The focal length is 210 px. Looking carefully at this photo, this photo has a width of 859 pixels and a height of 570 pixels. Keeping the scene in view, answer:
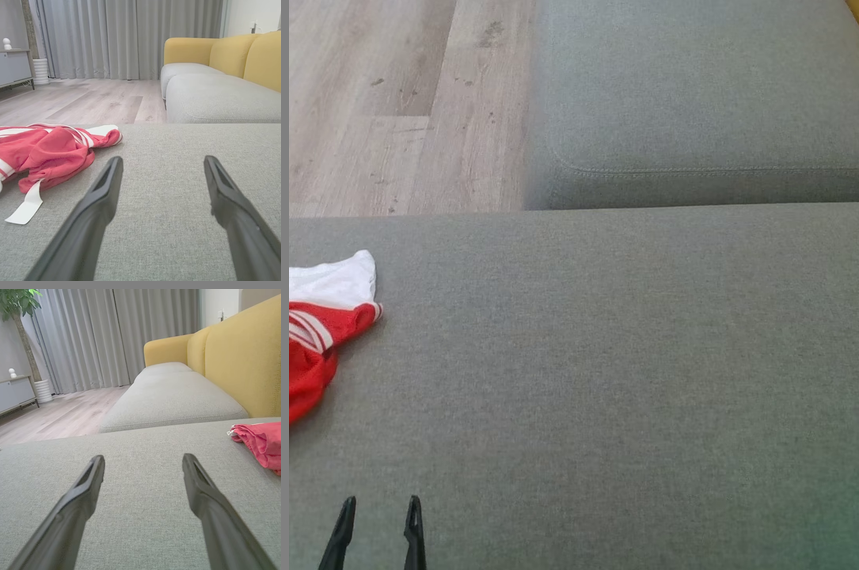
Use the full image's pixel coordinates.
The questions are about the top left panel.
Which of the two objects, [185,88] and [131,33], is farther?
[131,33]

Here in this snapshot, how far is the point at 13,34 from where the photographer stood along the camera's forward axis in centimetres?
292.0

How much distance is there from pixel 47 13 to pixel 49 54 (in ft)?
2.030

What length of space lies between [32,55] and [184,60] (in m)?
2.122

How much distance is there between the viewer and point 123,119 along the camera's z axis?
1.719m

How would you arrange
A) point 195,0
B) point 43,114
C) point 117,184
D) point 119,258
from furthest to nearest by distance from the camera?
point 195,0, point 43,114, point 119,258, point 117,184

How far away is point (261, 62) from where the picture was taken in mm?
1309

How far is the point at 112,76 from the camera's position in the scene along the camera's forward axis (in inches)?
148.04

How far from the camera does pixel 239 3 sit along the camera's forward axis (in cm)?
245.8

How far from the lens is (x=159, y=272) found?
175 millimetres

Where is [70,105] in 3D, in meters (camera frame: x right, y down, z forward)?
(-0.686, -0.345, 2.127)

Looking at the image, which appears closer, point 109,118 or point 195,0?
point 109,118

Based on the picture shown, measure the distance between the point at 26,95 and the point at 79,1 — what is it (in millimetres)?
1883

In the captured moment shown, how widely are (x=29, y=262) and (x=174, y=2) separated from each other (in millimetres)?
3870

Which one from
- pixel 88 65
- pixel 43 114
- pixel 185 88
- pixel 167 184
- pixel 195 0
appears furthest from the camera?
pixel 88 65

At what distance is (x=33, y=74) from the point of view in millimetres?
2816

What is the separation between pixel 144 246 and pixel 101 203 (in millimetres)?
145

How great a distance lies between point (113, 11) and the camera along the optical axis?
11.030 ft

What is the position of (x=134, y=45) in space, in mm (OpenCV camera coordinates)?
(-93, -1599, 3516)

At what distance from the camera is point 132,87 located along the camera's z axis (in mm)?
3059

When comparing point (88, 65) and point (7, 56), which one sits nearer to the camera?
point (7, 56)

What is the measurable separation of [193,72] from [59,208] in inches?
66.71

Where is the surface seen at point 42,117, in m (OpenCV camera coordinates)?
(-0.796, -0.186, 1.776)
